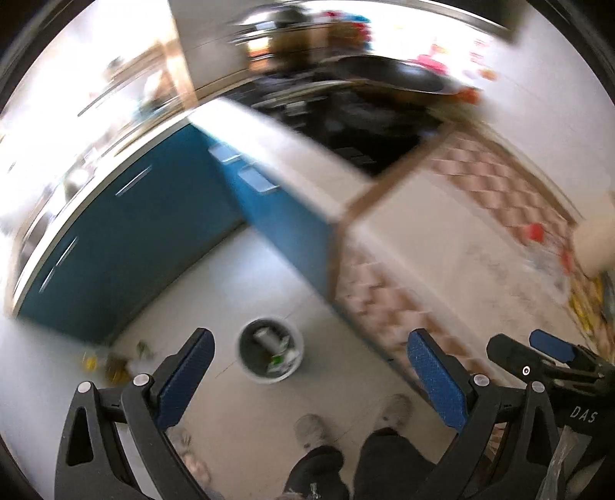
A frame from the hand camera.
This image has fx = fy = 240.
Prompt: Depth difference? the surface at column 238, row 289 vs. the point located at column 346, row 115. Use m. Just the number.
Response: 0.652

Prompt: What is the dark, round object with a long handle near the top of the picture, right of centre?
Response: It is a dark frying pan.

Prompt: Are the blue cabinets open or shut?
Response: Shut.

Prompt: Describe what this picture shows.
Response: A wide-angle view looks down into a kitchen with blue cabinets, pans by a dark cooktop, a checkered surface on the right, a small round bin on the tiled floor, a person's feet at the bottom, and black gripper fingers with blue pads in the foreground.

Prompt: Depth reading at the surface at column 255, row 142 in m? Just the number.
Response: 0.479

